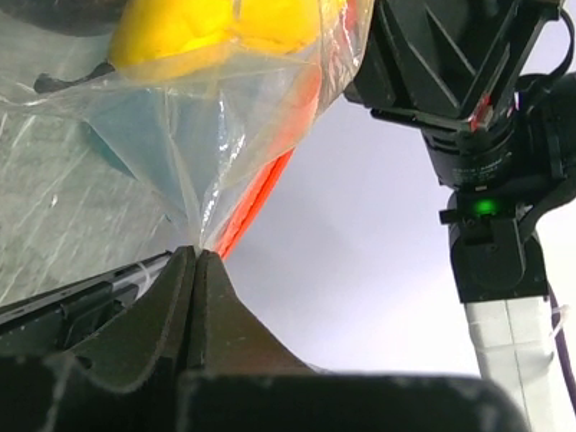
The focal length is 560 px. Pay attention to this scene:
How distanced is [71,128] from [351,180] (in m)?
0.54

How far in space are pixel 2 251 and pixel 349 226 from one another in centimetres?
58.3

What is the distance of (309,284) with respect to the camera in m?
0.85

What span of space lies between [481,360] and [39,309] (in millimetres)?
338

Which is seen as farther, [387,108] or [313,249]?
[313,249]

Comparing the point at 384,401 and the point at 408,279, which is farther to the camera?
the point at 408,279

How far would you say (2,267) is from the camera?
1.078 ft

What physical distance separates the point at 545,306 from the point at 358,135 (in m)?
0.47

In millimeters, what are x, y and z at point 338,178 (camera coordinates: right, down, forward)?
(72, -56, 839)

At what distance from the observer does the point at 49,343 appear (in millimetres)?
448

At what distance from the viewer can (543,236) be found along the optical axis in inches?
32.23

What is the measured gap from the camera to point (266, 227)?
849 mm

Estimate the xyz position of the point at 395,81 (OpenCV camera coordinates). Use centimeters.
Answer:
(5.1, -6.5, 27.3)

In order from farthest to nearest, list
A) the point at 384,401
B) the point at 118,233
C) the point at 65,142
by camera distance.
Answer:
1. the point at 118,233
2. the point at 65,142
3. the point at 384,401

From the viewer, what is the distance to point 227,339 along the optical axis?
3.43 inches

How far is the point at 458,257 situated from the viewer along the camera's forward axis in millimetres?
394

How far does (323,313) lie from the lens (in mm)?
853

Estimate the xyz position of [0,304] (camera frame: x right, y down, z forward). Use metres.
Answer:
(-0.185, 0.058, 0.345)

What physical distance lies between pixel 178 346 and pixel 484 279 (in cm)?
33.9

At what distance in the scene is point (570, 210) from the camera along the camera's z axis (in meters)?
0.82

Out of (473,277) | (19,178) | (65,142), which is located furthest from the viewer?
(473,277)

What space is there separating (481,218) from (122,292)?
38.7cm
